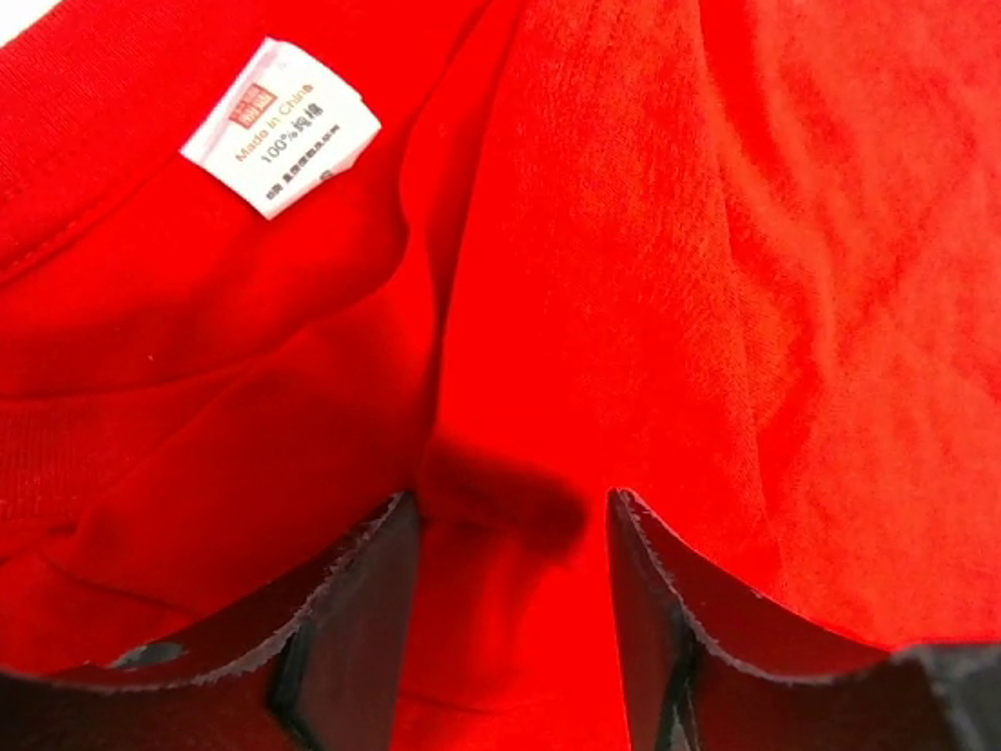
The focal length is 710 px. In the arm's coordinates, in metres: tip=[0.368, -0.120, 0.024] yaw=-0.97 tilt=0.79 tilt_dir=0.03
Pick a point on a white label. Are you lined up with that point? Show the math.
White label: pixel (281, 126)
Going straight down, the gripper lands at: (500, 496)
Offset right in the image ≈ -0.043 m
Offset up in the image ≈ 0.071 m
Image right, in the arm's axes = (cos(yaw), sin(yaw)) = (cos(-0.97), sin(-0.97)) = (0.565, -0.825)
Image up, in the arm's axes = (-sin(yaw), cos(yaw)) = (0.825, 0.565)
Move = offset right * image right + offset up * image up = -0.043 * (0.565, -0.825) + 0.071 * (0.825, 0.565) = (0.034, 0.076) m
Goal = tip + move = (0.368, -0.120) + (0.034, 0.076) = (0.402, -0.044) m
Distance to move = sqrt(0.034^2 + 0.076^2) = 0.083 m
Lined up (within 0.02 m)? 0.083 >= 0.02, so no
